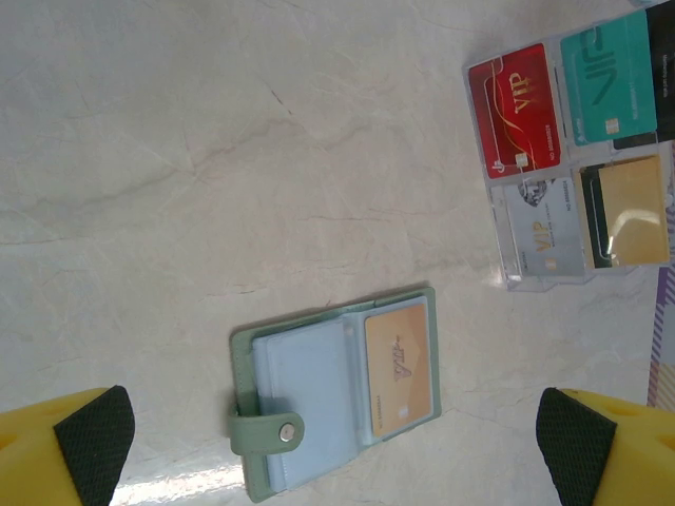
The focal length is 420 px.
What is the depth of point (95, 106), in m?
0.193
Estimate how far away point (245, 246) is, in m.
0.237
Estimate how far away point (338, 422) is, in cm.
26.2
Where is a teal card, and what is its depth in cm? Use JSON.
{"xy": [606, 79], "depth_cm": 31.4}
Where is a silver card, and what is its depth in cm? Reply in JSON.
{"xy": [544, 227], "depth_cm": 34.8}
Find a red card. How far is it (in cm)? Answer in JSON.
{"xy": [517, 111], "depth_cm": 32.2}
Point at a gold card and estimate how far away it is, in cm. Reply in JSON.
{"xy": [399, 366], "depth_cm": 29.3}
